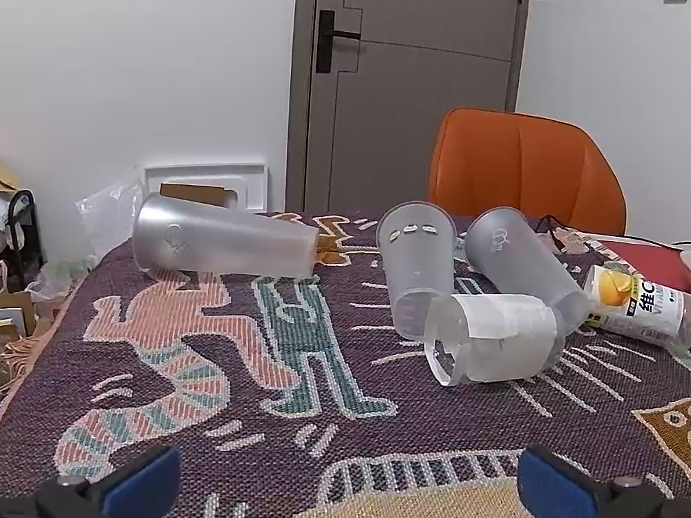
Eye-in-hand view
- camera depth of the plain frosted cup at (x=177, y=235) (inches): 19
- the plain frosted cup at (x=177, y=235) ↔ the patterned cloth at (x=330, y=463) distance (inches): 12
